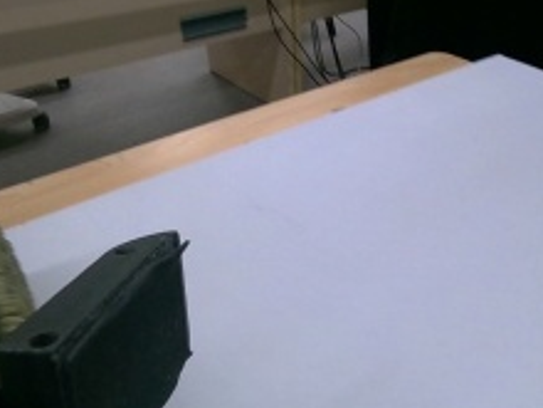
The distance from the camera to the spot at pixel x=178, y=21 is 5 ft.
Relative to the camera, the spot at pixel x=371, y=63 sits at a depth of 5 ft.
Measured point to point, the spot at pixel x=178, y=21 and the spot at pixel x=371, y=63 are 2 ft apart.
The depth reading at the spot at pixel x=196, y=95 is 7 ft.
